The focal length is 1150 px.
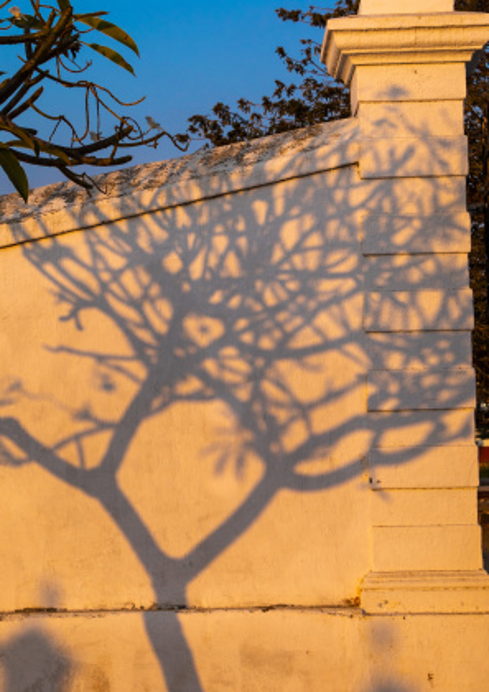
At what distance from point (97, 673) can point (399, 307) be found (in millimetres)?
2427

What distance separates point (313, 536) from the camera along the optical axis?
19.9 ft

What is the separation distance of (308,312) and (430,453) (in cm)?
95

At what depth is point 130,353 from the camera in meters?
6.16

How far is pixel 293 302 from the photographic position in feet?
20.0

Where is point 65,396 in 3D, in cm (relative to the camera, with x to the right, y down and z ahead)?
(-96, 27, 619)

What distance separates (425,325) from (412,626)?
1506mm

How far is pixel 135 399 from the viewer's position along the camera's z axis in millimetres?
6161

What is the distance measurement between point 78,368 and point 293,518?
54.5 inches

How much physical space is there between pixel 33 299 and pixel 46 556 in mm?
1363

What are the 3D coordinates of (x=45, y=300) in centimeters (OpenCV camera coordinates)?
(-108, -24, 620)

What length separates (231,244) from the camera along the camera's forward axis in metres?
6.15

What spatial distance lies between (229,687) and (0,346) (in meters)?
2.13

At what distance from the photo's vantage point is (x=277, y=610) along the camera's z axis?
5978 mm

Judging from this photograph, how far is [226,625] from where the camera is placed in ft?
19.6

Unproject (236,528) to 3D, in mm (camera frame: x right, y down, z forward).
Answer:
(-45, 943, 6090)

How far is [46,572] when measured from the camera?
6143mm

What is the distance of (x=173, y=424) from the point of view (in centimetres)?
614
